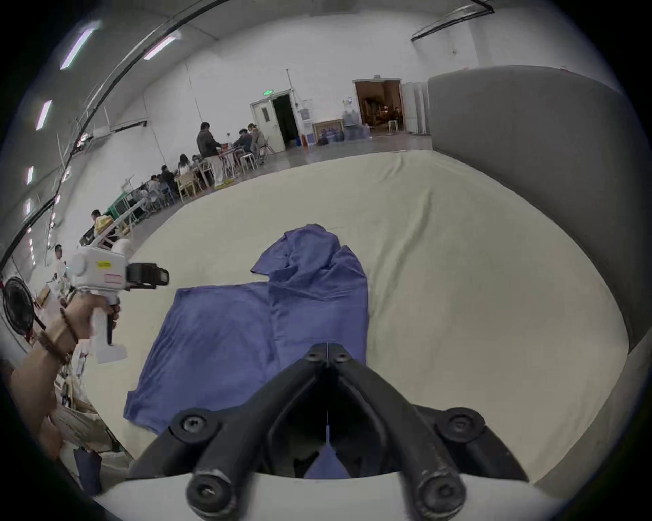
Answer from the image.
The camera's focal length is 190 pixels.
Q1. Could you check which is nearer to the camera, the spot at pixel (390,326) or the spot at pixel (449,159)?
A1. The spot at pixel (390,326).

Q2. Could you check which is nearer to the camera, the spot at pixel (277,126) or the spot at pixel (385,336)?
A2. The spot at pixel (385,336).

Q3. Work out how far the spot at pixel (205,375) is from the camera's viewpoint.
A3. 233 mm.

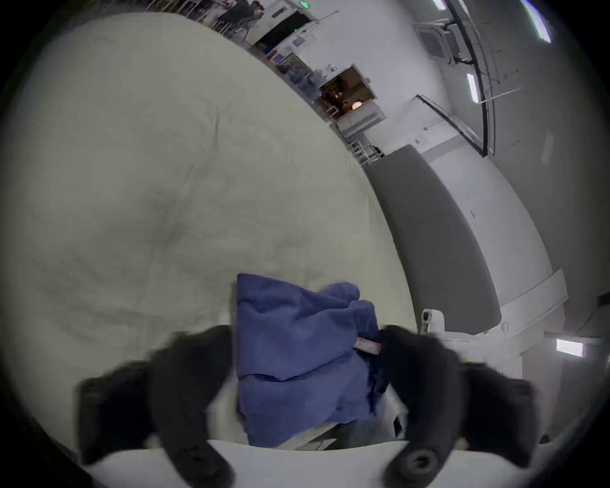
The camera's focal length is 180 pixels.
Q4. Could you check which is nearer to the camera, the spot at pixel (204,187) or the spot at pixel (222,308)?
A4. The spot at pixel (222,308).

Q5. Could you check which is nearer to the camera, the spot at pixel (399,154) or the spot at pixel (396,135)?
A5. The spot at pixel (399,154).

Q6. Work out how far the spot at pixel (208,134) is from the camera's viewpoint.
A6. 212 mm.

